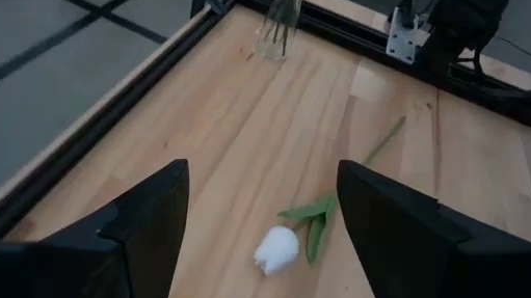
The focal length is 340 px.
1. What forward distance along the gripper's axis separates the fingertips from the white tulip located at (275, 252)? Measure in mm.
154 mm
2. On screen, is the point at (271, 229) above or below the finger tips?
below
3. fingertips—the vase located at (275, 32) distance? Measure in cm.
44.0 cm
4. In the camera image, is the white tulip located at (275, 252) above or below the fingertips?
below
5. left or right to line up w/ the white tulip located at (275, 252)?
right
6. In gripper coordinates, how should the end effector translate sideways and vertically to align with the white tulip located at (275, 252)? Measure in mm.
right: 24 mm, down: 167 mm
